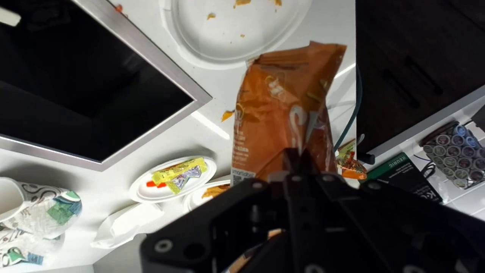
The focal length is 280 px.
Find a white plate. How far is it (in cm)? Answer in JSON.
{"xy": [144, 194], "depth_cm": 47.7}
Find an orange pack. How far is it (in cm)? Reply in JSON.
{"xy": [282, 114], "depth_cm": 15.9}
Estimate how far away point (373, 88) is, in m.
1.20
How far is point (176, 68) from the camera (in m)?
0.29
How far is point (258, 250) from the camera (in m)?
0.09
